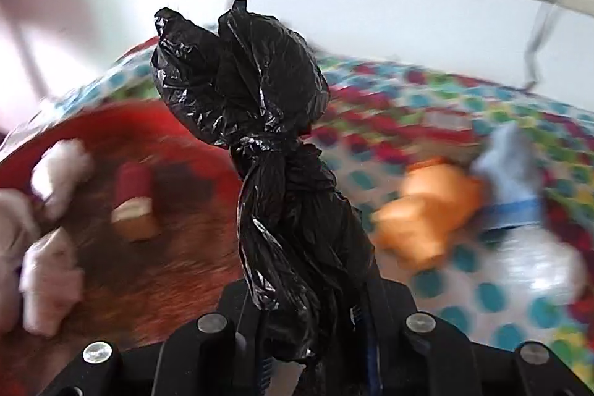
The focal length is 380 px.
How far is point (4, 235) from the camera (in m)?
0.229
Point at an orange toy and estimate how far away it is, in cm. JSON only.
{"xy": [439, 199], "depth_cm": 24.2}
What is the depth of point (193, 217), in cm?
29.3
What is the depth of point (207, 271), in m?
0.257
